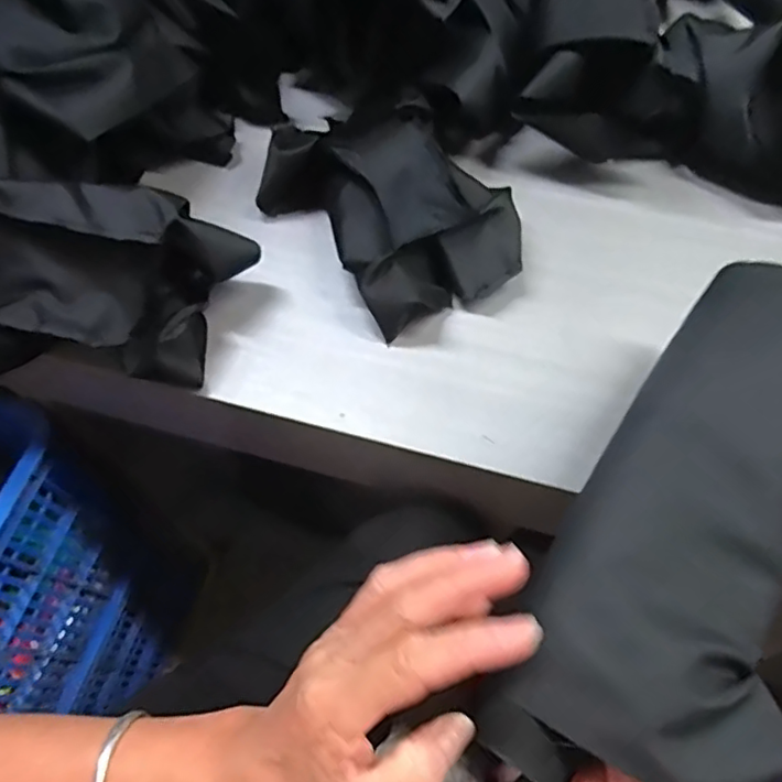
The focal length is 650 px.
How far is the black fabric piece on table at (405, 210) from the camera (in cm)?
52.4
